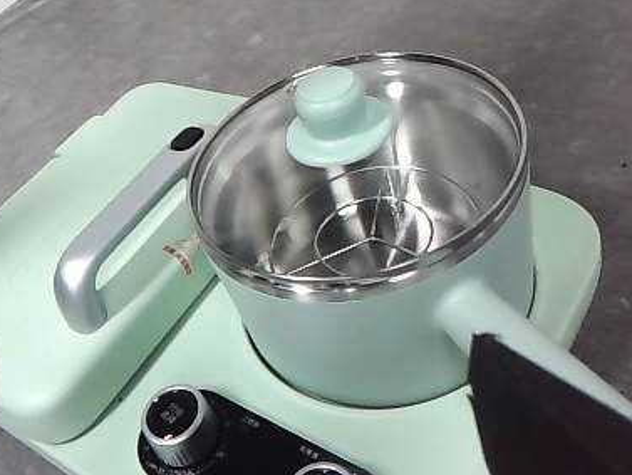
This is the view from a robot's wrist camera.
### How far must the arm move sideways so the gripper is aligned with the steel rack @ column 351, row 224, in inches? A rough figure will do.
right 2 in

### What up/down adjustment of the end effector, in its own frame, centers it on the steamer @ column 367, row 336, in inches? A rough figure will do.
down 4 in

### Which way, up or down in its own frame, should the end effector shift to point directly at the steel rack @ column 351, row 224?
down

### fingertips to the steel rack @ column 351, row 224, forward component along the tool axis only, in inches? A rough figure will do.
9 in

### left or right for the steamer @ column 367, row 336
right

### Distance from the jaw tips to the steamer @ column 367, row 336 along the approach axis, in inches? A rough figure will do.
7 in

